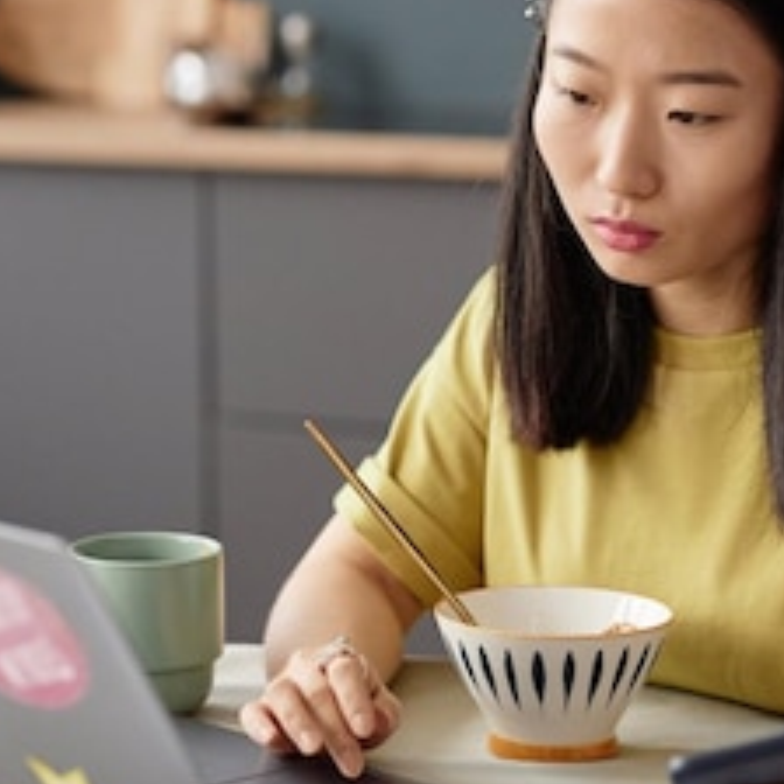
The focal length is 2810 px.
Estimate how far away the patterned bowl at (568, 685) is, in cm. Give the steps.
Edges: (435, 618), (671, 618)
Physical span ≈ 12.4 cm
Span in the image = 671 - 435 = 236 px
Depth = focal length · physical span / span in the image = 2810 · 12.4 / 236 = 147.6 cm
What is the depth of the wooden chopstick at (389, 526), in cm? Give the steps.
Edges: (305, 418), (471, 626)
Physical span ≈ 16.1 cm
Span in the image = √((471 - 305)² + (626 - 418)²) = 266 px
Depth = focal length · physical span / span in the image = 2810 · 16.1 / 266 = 170.1 cm
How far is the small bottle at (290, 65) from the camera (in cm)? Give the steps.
Edges: (298, 11), (286, 127)
Physical span ≈ 16.3 cm
Span in the image = √((298 - 286)² + (127 - 11)²) = 117 px
Depth = focal length · physical span / span in the image = 2810 · 16.3 / 117 = 391.5 cm
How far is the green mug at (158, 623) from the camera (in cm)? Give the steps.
Edges: (92, 536), (194, 716)
Physical span ≈ 11.3 cm
Span in the image = √((194 - 92)² + (716 - 536)²) = 207 px
Depth = focal length · physical span / span in the image = 2810 · 11.3 / 207 = 153.4 cm
